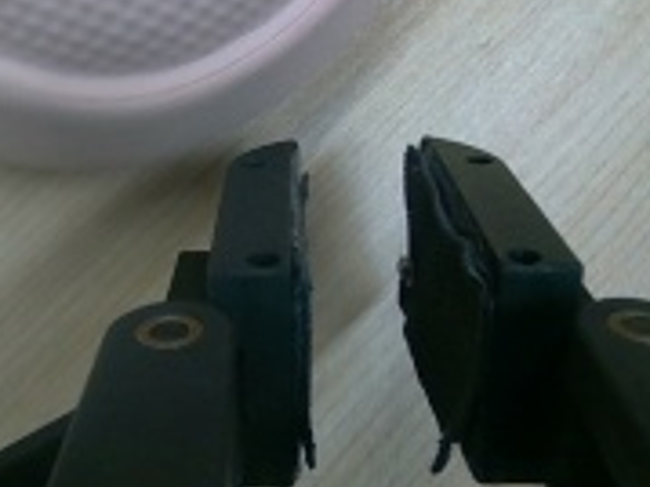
[request] The spot at pixel (x=139, y=288) — depth? Roughly is fine. Don't use digits.
[reply] Eleven centimetres.
[request] Can you measure the spot at pixel (x=539, y=474) to the spot at pixel (x=165, y=205)? Roughly is fine. Don't use digits.
[reply] Six centimetres.
[request] Relative to the camera, is the spot at pixel (x=539, y=474) nearer than the spot at pixel (x=335, y=328)? True or false?
[reply] True.
[request] Can you tell how far the spot at pixel (x=38, y=350) is from the camera? Roughly is fine. Don't use digits.
[reply] Eleven centimetres.
[request] hey which is further back, the spot at pixel (x=361, y=176) or the spot at pixel (x=165, y=343)
[reply] The spot at pixel (x=361, y=176).
[request] Q: distance between the spot at pixel (x=139, y=288) and the spot at pixel (x=335, y=328)? Roughly is fine. Don't use digits.
[reply] Three centimetres.
